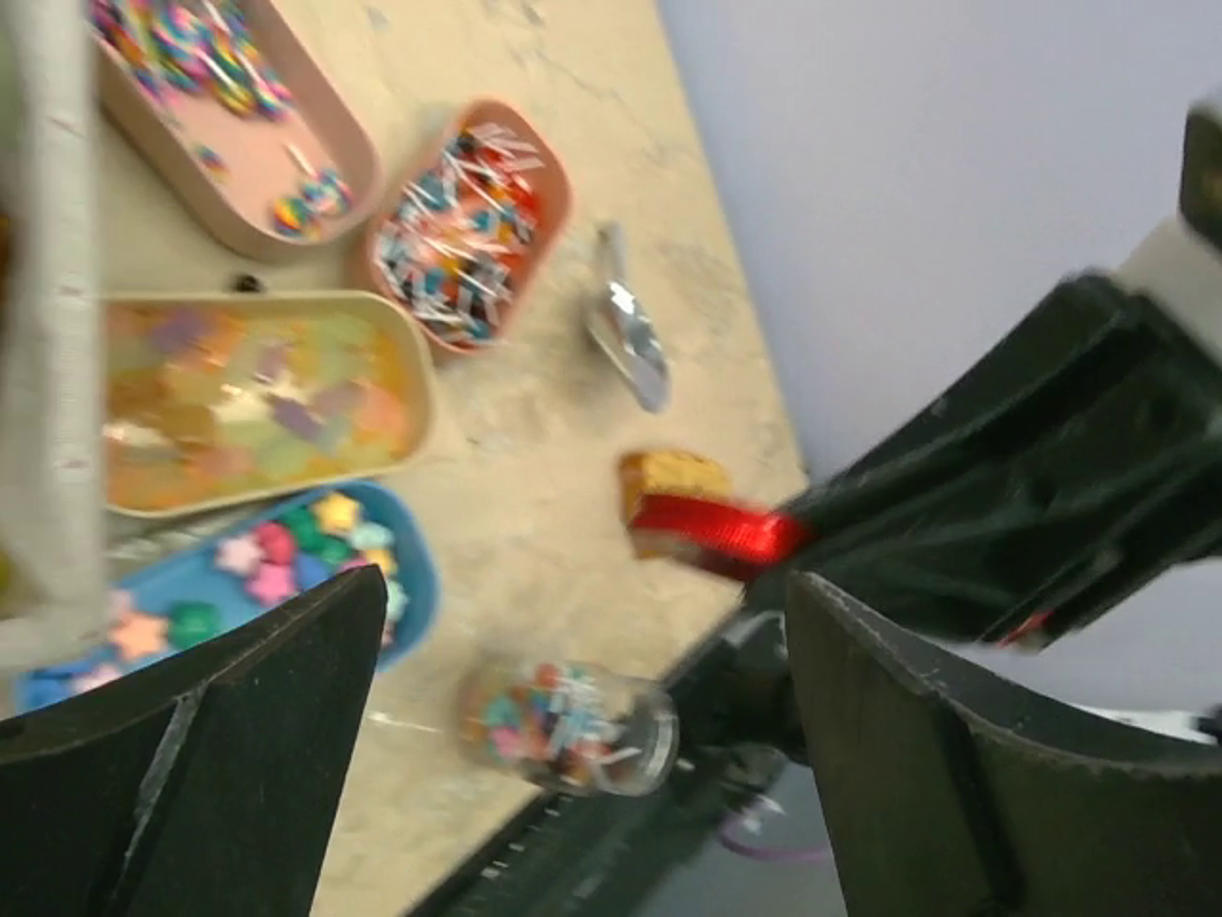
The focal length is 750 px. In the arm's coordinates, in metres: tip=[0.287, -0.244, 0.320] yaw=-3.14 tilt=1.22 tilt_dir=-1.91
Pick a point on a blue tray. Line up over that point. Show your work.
Blue tray: pixel (184, 577)
Going straight down, the gripper lands at: (184, 622)
Gap right in the picture ≈ -0.002 m
Gap up in the picture ≈ 0.021 m
Picture right, in the arm's axes = (cos(yaw), sin(yaw)) = (cos(-3.14), sin(-3.14)) = (-1.000, -0.002)
Picture up, in the arm's axes = (-sin(yaw), cos(yaw)) = (0.002, -1.000)
Move = gap right × picture right + gap up × picture up = -0.002 × (-1.000, -0.002) + 0.021 × (0.002, -1.000) = (0.002, -0.021) m
New position = tip + move = (0.287, -0.244) + (0.002, -0.021) = (0.289, -0.265) m
Distance to move = √(0.002² + (-0.021)²) = 0.021 m
Already lined up (within 0.02 m)? 0.021 ≥ 0.02, so no
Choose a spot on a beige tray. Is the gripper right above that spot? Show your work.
Beige tray: pixel (417, 392)
Going straight down, the gripper lands at: (184, 622)
Gap right in the picture ≈ 0.103 m
Gap up in the picture ≈ 0.137 m
Picture right, in the arm's axes = (cos(yaw), sin(yaw)) = (cos(-3.14), sin(-3.14)) = (-1.000, -0.002)
Picture up, in the arm's axes = (-sin(yaw), cos(yaw)) = (0.002, -1.000)
Move = gap right × picture right + gap up × picture up = 0.103 × (-1.000, -0.002) + 0.137 × (0.002, -1.000) = (-0.103, -0.137) m
New position = tip + move = (0.287, -0.244) + (-0.103, -0.137) = (0.184, -0.381) m
Distance to move = √((-0.103)² + (-0.137)²) = 0.171 m
Lined up (within 0.02 m)? 0.171 ≥ 0.02, so no
